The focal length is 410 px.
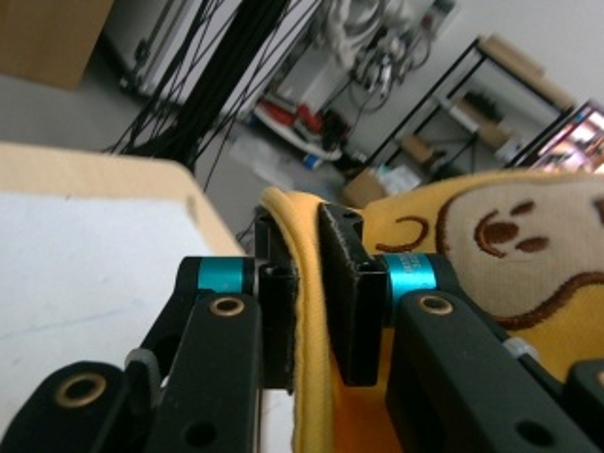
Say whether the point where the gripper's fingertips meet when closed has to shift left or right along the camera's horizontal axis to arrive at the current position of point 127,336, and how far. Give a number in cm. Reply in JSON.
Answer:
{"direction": "left", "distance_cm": 13.6}

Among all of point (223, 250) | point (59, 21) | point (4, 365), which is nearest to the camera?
point (4, 365)

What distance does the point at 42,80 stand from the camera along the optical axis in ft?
5.098

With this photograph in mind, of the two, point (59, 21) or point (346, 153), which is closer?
point (59, 21)

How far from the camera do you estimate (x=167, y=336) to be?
0.229 ft

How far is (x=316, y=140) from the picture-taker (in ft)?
9.535

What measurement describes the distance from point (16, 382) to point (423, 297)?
0.272 meters

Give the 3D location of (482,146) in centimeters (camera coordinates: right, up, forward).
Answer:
(127.2, 57.2, 305.1)

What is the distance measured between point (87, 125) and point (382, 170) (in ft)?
6.125

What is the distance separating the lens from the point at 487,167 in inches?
118.98

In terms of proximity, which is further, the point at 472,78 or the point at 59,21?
the point at 472,78

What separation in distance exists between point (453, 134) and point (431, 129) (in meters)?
0.174

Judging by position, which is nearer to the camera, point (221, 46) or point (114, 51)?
point (221, 46)

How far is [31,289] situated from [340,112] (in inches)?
134.36

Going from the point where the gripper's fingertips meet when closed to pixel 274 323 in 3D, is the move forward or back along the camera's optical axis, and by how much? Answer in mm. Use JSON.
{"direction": "back", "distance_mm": 28}

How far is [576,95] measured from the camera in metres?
2.761

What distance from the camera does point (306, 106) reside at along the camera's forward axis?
2879 mm

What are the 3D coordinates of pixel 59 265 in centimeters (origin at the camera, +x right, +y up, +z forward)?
(-19.8, -3.2, 31.6)

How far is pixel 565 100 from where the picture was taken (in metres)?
2.734

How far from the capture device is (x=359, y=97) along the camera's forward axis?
342.1 cm

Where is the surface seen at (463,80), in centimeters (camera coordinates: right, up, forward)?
(116.4, 106.6, 310.3)

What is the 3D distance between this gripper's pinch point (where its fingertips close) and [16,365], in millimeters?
238

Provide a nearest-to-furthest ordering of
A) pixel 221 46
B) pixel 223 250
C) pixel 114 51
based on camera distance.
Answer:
pixel 223 250
pixel 221 46
pixel 114 51

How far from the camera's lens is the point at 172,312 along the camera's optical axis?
0.075 meters

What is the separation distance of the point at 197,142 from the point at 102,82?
3.088 feet

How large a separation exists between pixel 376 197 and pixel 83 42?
180.1 centimetres

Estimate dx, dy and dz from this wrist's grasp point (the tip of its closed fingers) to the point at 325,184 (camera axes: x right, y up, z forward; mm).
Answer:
(162, 309, 2854)
